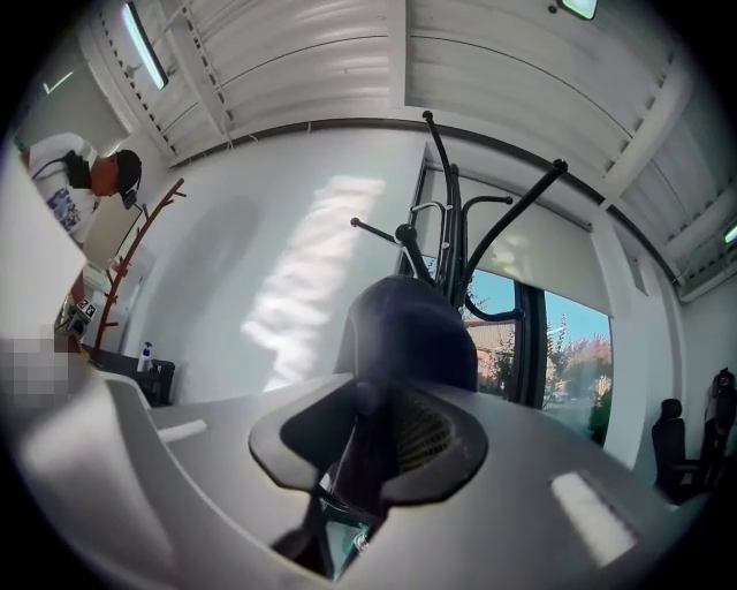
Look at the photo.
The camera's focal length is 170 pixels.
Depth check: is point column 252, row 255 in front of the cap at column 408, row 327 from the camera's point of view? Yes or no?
no

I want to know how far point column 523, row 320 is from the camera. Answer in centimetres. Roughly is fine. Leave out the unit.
71

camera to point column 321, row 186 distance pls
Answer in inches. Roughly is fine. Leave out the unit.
29

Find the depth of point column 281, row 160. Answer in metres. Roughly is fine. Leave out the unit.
0.89

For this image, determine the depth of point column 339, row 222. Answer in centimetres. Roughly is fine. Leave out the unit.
63

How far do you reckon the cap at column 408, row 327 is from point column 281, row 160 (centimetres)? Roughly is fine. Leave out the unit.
132

